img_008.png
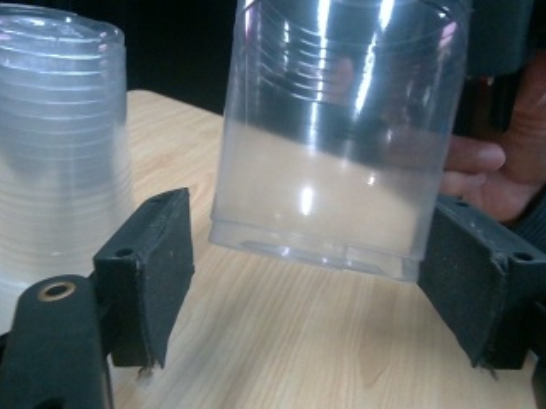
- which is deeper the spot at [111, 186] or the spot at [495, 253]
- the spot at [111, 186]
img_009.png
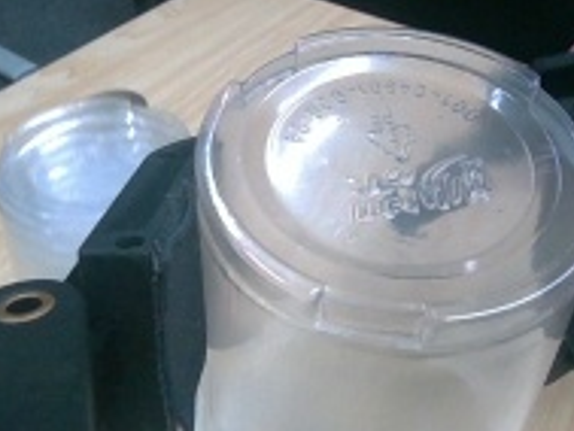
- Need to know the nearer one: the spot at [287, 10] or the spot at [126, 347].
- the spot at [126, 347]
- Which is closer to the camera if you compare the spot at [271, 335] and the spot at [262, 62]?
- the spot at [271, 335]
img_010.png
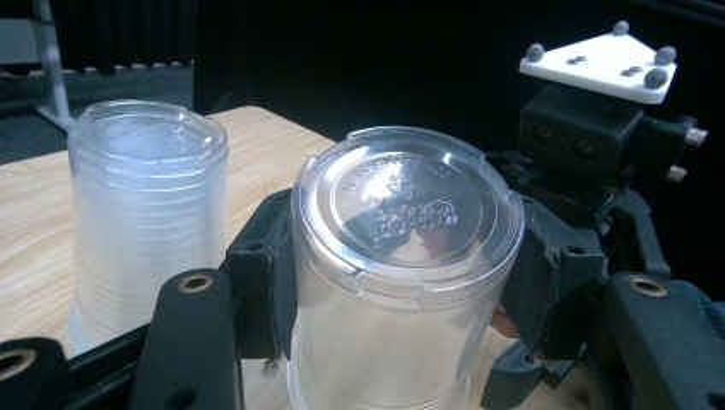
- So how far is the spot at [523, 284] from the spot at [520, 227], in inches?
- approx. 0.5 inches
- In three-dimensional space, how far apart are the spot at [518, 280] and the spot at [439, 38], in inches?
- approx. 36.6 inches
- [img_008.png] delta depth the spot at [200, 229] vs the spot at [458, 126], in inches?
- approx. 6.8 inches
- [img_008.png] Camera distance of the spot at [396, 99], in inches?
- approx. 3.6 inches
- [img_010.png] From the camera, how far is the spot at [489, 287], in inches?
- approx. 3.1 inches
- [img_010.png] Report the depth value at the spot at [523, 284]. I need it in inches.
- approx. 3.3 inches
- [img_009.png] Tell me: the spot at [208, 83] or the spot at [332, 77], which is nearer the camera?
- the spot at [332, 77]
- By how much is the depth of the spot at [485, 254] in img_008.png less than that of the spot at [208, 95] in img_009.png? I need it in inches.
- 17.1 inches
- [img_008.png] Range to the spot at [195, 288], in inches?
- approx. 11.1 inches
